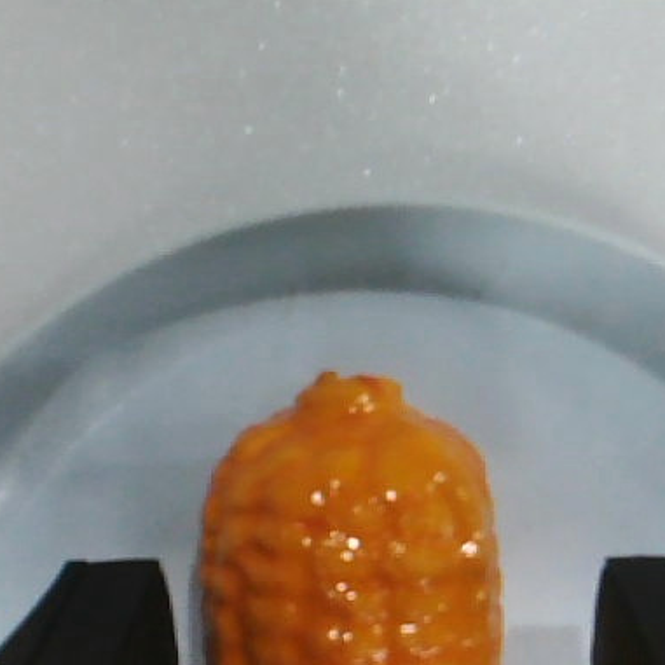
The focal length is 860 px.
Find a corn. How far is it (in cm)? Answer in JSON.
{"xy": [351, 569], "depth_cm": 11.3}
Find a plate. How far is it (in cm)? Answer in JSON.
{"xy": [637, 421], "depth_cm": 14.9}
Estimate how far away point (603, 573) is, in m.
0.11
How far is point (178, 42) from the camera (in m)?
0.14
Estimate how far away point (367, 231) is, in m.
0.14
